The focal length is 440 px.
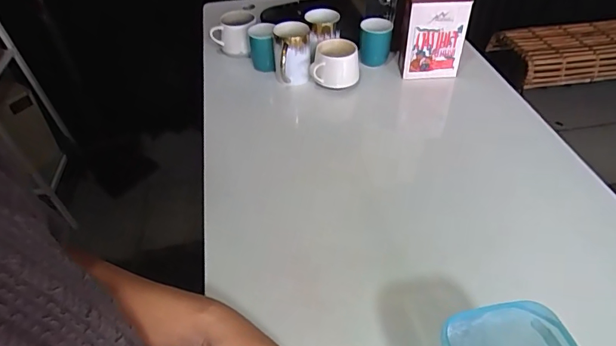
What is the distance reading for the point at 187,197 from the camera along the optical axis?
2137 millimetres

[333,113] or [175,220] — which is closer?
[333,113]

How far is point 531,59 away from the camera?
79.70 inches

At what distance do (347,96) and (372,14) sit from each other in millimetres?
196

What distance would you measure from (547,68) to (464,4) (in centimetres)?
147.3

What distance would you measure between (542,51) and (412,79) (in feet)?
4.85

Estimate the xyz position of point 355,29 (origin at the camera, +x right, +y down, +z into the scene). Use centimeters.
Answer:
(9.9, -29.9, 92.2)

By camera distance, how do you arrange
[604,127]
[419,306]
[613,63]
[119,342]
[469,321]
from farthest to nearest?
[604,127]
[613,63]
[419,306]
[469,321]
[119,342]

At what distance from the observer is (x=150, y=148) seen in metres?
2.22

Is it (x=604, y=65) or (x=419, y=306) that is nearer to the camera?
(x=419, y=306)

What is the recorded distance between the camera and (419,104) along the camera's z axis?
0.96m

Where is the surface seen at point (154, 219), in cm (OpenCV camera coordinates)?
(-71.8, 21.7, 207.9)

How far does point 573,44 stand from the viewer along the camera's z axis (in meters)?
2.05

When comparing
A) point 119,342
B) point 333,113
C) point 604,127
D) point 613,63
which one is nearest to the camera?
point 119,342

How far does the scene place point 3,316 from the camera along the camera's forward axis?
202 mm

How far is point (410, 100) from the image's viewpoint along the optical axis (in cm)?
95.4

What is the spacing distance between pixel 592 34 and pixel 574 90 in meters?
0.33

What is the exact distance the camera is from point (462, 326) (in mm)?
367

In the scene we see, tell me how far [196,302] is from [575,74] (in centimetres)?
217.1

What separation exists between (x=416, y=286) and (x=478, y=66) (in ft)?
1.99

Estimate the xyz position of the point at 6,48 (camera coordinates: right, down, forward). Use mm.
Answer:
(-1070, -442, 1574)

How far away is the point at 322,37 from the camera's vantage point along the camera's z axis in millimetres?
885

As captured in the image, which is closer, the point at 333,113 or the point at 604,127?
the point at 333,113
